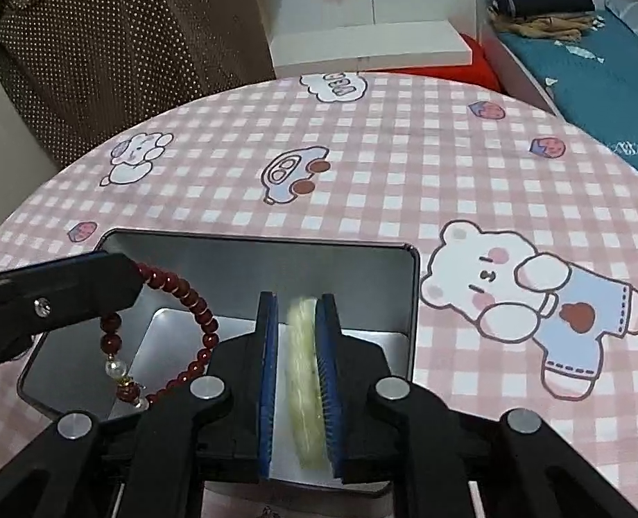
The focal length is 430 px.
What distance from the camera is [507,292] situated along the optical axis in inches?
8.61

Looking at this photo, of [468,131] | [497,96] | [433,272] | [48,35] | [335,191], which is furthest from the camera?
[48,35]

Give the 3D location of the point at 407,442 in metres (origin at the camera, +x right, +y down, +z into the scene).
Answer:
(0.016, 0.033, 0.070)

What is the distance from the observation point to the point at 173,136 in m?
0.372

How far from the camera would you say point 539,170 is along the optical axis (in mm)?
276

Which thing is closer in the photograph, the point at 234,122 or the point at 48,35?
the point at 234,122

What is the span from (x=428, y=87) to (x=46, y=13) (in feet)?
2.498

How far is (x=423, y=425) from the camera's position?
7.3 centimetres

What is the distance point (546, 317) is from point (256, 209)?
19.5cm

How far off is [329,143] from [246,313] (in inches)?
6.72

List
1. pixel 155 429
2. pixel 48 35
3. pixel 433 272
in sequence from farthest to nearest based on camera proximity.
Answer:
pixel 48 35 → pixel 433 272 → pixel 155 429

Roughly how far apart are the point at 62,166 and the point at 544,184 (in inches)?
41.38

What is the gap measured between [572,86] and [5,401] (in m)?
1.159

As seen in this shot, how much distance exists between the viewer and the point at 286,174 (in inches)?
12.20

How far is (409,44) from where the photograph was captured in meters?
1.176

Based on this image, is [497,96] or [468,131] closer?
[468,131]

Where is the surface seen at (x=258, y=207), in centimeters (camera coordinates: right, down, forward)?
(-4.1, -3.5, 29.0)

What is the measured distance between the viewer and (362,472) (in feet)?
0.240

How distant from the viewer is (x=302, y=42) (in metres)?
1.295

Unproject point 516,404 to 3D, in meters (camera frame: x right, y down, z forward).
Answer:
(0.092, 0.070, 0.177)

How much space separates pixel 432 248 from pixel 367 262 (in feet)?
0.294

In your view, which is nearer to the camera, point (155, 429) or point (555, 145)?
point (155, 429)

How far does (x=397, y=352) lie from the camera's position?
20.1 cm
